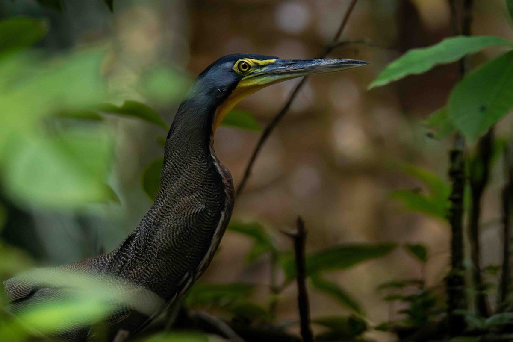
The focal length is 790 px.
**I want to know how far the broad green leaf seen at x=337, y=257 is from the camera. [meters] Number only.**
0.837

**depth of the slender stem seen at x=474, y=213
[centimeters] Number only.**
83.3

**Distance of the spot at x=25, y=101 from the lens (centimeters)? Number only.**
38.1

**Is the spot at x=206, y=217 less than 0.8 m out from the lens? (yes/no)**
Yes.

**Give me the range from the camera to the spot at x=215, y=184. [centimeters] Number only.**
59.6

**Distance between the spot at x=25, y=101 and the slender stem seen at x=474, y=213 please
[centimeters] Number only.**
57.2

